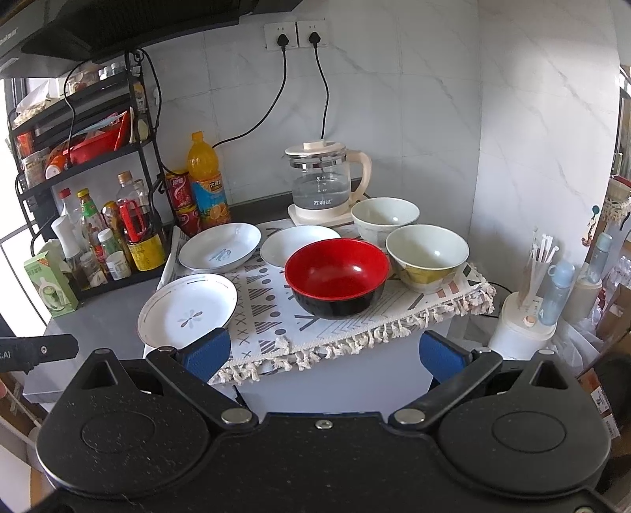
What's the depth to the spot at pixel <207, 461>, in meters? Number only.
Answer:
0.041
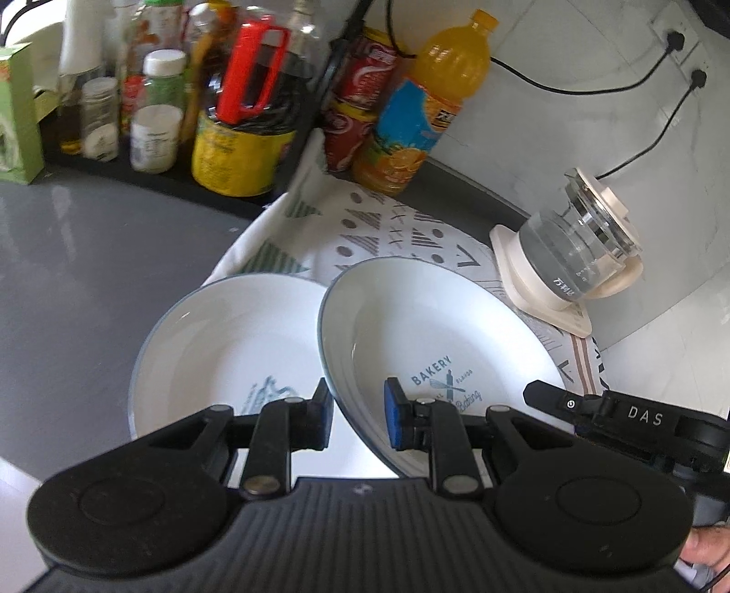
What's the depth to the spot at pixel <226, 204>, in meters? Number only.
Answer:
0.314
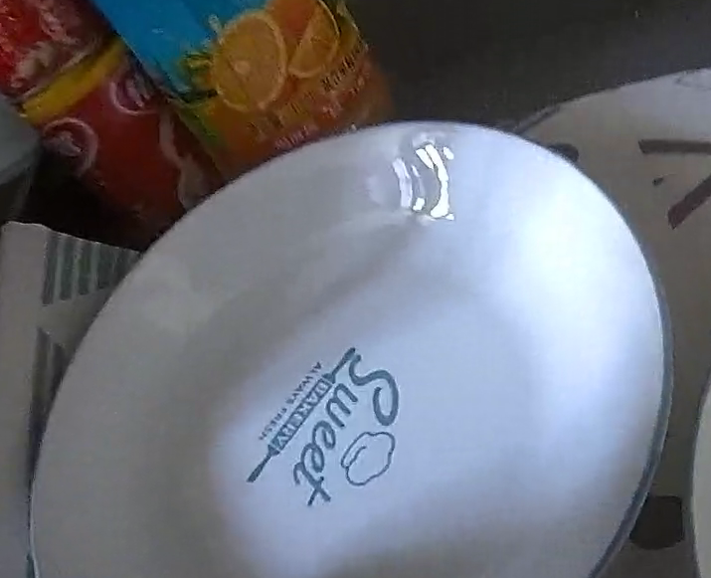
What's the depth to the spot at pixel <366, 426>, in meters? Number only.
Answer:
0.227
